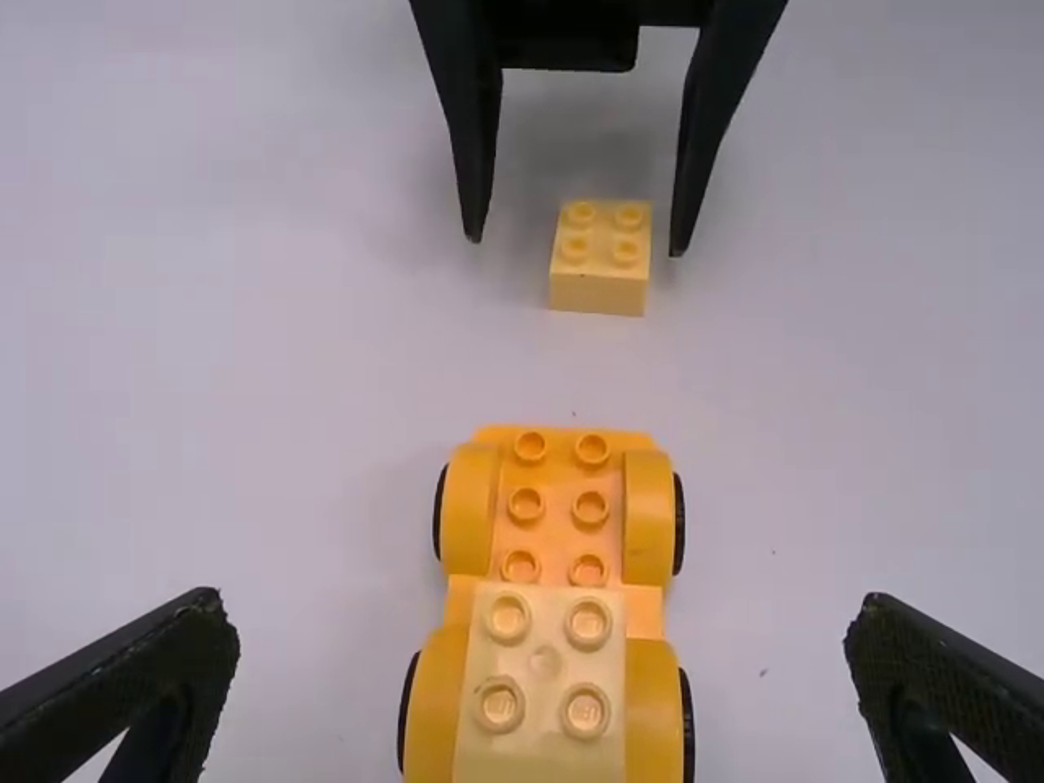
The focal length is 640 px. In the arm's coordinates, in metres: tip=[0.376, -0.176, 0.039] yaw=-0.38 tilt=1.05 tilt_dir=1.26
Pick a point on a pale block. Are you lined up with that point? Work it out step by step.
Pale block: at (542, 694)
Spot straight below the gripper: (559, 672)
Gap right in the picture ≈ -0.004 m
Gap up in the picture ≈ -0.004 m
Picture right, in the arm's axes = (cos(yaw), sin(yaw)) = (cos(-0.38), sin(-0.38)) = (0.929, -0.371)
Picture up, in the arm's axes = (-sin(yaw), cos(yaw)) = (0.371, 0.929)
Move = gap right · picture right + gap up · picture up = -0.004 · (0.929, -0.371) + (-0.004) · (0.371, 0.929) = (-0.005, -0.002) m
Target = tip + move = (0.376, -0.176) + (-0.005, -0.002) = (0.371, -0.178) m
Length of the move = √((-0.005)² + (-0.002)²) = 0.005 m
Lined up (within 0.02 m)? 0.005 < 0.02, so yes
